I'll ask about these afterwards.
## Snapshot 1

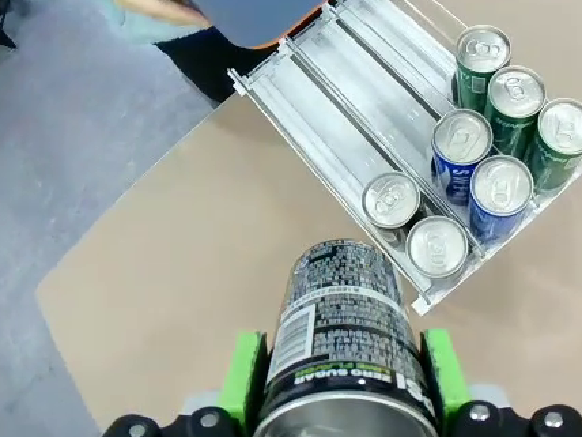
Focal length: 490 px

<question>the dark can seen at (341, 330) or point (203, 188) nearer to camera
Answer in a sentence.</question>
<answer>The dark can seen at (341, 330) sits closer.</answer>
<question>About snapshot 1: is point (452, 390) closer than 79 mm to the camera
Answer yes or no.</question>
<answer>no</answer>
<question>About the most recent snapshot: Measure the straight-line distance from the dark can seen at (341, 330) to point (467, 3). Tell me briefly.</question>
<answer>Best guess: 571 mm.</answer>
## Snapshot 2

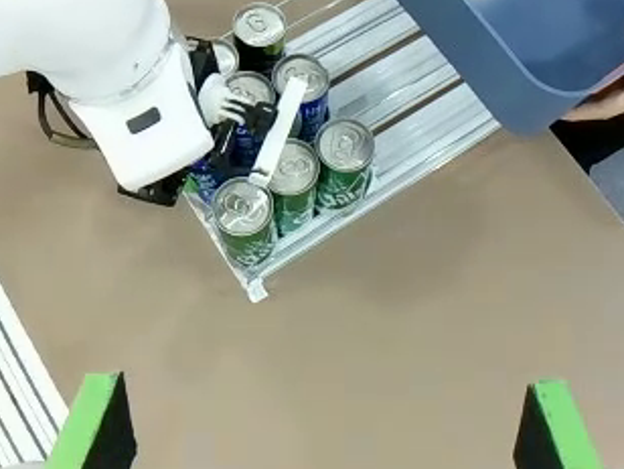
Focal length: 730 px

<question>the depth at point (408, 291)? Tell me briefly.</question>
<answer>729 mm or so.</answer>
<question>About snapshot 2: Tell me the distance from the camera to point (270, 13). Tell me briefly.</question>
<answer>Around 683 mm.</answer>
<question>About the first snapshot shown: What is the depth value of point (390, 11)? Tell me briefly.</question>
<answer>Maybe 588 mm.</answer>
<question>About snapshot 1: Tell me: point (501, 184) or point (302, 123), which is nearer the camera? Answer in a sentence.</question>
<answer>Point (501, 184) is nearer the lens.</answer>
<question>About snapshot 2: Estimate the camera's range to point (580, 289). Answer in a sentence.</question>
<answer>The depth is 731 mm.</answer>
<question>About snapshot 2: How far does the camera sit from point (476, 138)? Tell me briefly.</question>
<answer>Close to 776 mm.</answer>
